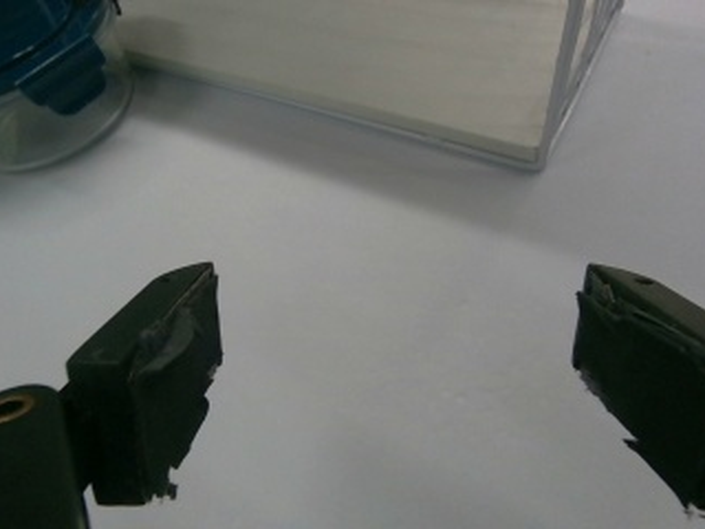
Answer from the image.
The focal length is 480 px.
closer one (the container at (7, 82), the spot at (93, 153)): container at (7, 82)
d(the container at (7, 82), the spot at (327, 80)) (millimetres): 175
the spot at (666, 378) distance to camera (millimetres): 71
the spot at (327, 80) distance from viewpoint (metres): 0.294
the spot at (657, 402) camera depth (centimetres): 7.3
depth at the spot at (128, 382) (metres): 0.064
